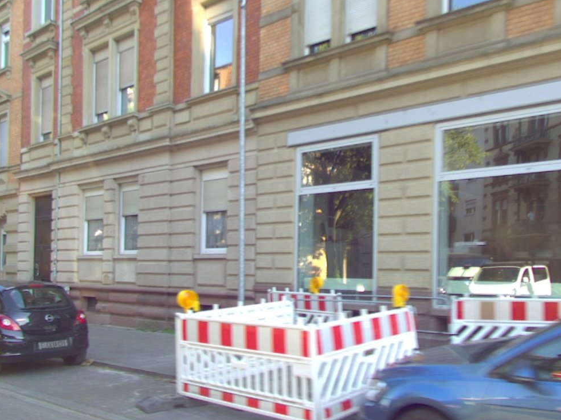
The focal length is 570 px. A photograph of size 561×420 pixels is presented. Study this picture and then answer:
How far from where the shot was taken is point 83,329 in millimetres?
9366

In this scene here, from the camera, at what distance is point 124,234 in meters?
15.5

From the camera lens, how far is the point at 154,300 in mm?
13864

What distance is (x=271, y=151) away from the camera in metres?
11.9

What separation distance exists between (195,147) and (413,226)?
5.98 meters

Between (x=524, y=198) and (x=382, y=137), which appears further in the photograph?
(x=524, y=198)

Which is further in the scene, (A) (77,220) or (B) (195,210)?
(A) (77,220)

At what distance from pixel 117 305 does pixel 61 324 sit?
6.00 m

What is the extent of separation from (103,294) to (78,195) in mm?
3204

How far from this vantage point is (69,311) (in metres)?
9.22

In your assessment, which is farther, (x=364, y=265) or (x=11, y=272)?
(x=11, y=272)

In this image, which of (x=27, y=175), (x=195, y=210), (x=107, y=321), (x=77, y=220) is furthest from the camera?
(x=27, y=175)

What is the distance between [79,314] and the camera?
30.5 feet

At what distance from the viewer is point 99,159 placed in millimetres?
15670

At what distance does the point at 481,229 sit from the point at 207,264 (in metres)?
7.50

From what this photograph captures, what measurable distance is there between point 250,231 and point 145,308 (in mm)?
3928

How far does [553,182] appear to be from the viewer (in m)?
13.3

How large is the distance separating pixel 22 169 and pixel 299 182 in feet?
39.7

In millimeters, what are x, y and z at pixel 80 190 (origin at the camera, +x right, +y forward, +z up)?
(-5858, 16693, 540)

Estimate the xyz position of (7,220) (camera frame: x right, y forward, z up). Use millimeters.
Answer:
(-9554, 19785, -371)

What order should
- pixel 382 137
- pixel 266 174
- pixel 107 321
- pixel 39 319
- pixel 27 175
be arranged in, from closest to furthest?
pixel 39 319, pixel 382 137, pixel 266 174, pixel 107 321, pixel 27 175

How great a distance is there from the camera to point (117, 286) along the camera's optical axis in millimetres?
15199

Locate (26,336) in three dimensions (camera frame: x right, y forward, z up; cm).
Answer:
(-388, 852, -188)
